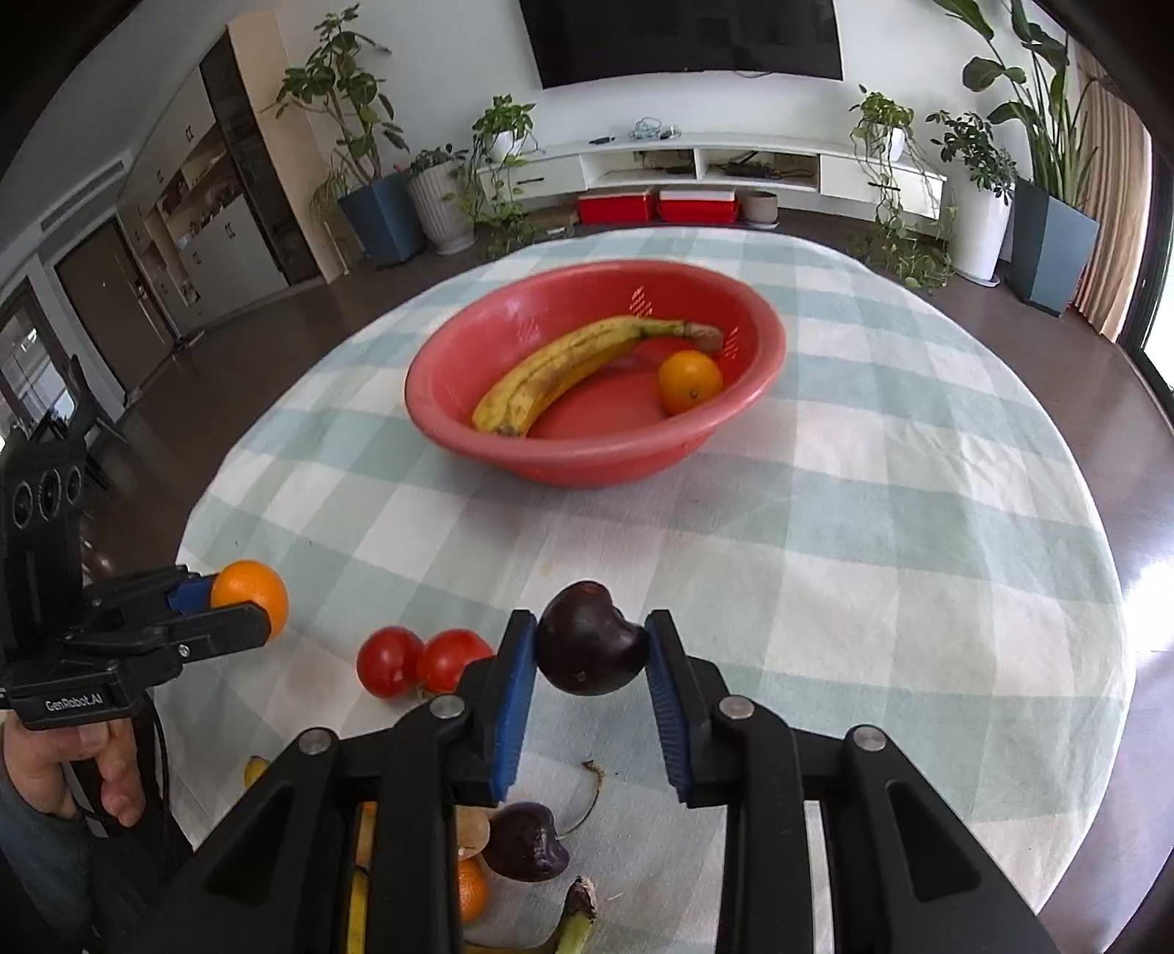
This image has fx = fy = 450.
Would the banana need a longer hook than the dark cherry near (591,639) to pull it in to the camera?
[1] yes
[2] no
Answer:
[1]
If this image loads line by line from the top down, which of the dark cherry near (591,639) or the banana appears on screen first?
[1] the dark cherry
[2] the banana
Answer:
[2]
